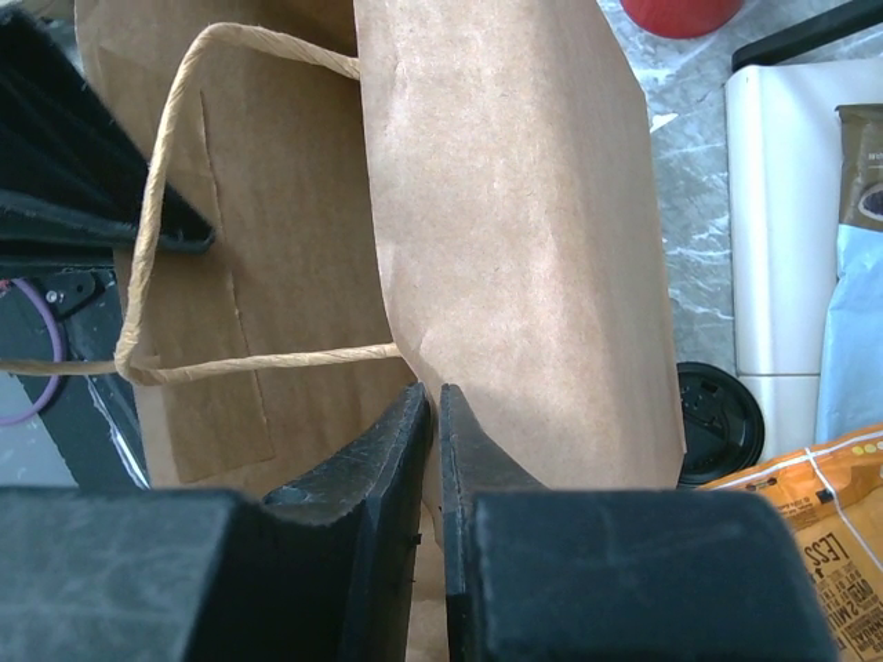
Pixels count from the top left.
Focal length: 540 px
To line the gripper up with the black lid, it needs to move 19.7 centimetres to the right.
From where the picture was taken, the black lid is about 38.5 centimetres away.
